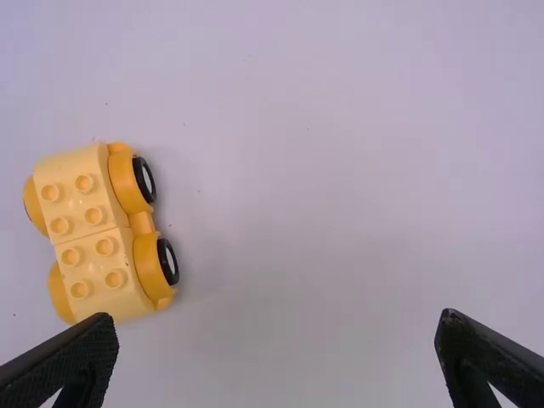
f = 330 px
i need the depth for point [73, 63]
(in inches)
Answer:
Somewhere near 7.9 in.
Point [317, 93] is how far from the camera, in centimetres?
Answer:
I'd say 21.3 cm.
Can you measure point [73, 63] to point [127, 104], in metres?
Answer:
Straight line: 0.041 m.
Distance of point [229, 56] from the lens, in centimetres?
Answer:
Depth: 20.9 cm.
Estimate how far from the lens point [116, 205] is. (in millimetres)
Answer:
Estimated at 165 mm.
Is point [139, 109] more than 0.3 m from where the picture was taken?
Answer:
No
